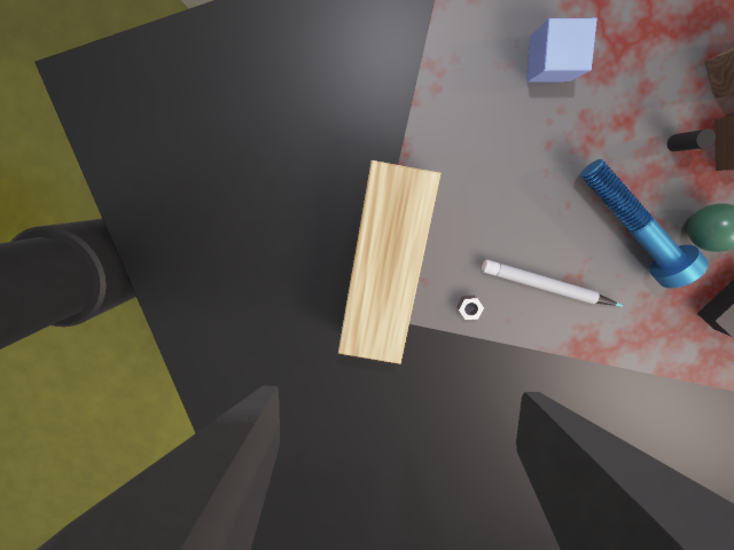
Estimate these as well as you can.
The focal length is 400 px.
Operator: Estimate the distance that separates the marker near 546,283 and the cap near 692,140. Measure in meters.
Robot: 0.151 metres
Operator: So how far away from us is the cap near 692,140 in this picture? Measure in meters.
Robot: 0.307 metres
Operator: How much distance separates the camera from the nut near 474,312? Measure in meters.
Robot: 0.363 metres
